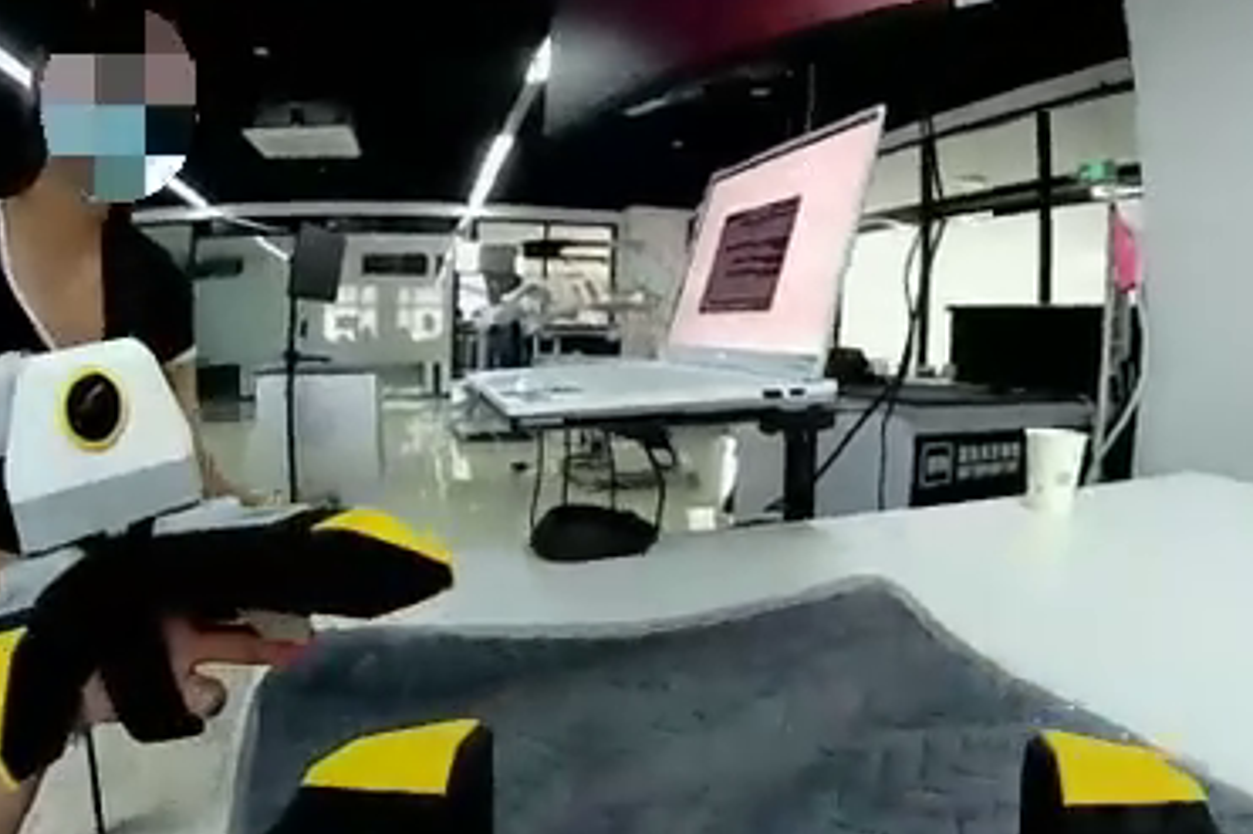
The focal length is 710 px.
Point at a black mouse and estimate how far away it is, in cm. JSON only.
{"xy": [572, 531], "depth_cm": 52.5}
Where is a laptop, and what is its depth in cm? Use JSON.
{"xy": [781, 214], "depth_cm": 67.4}
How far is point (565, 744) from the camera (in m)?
0.25
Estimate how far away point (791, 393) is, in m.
0.55
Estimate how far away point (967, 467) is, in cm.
230.4
